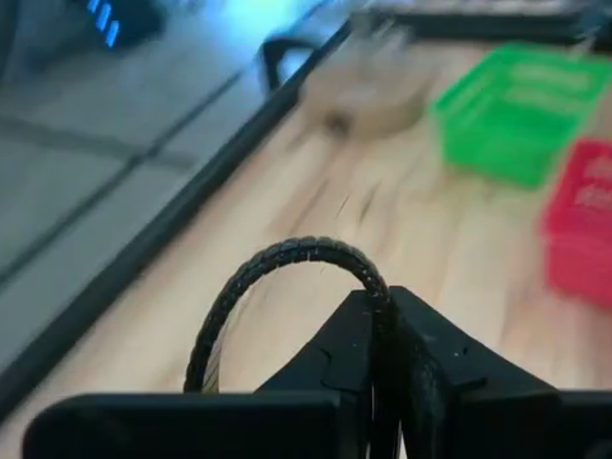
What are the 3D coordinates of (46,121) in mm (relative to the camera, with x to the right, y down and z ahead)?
(-1540, -643, 2598)

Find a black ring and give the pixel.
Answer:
(274,273)

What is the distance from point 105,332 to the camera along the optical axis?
0.306 metres

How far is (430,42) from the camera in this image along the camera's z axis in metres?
0.570

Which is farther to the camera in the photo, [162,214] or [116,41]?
[116,41]

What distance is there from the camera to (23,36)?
3.122 m

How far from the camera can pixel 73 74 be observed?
121.21 inches

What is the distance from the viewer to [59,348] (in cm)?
29.4

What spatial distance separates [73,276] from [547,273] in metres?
1.696

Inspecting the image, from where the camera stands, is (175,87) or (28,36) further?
(28,36)

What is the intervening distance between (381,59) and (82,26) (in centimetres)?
390.5

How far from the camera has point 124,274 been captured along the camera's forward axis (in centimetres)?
33.1

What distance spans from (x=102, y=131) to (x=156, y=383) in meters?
2.450

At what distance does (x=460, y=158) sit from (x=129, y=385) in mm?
307

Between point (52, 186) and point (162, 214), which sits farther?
point (52, 186)

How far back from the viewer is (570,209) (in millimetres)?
299

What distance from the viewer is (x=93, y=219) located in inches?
72.24

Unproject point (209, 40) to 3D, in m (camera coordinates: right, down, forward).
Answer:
(-0.714, -1.423, 3.175)
